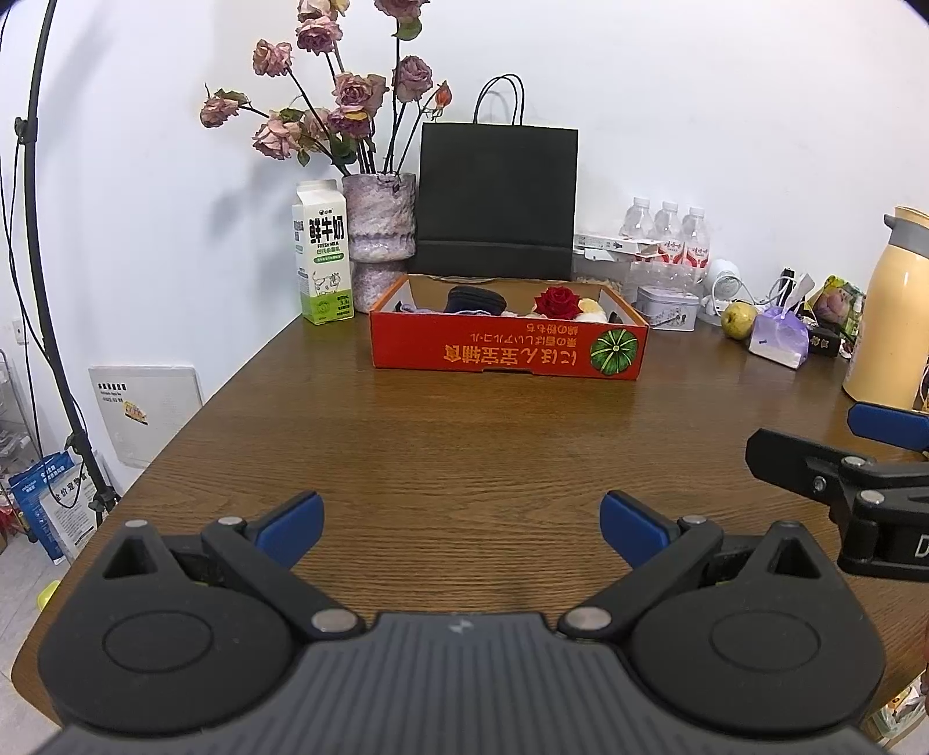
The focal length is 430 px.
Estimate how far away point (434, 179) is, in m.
0.639
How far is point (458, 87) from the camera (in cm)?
65.5
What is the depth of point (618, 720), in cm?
3.8
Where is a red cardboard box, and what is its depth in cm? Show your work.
Location: (404, 339)
Edges: (370, 319), (647, 333)
Size in pixels = sqrt((647 - 370)^2 + (333 - 319)^2) = 277 px
Real size: about 32.5 cm
Depth = focal length * real size / size in pixels = 430 * 32.5 / 277 = 50.5 cm
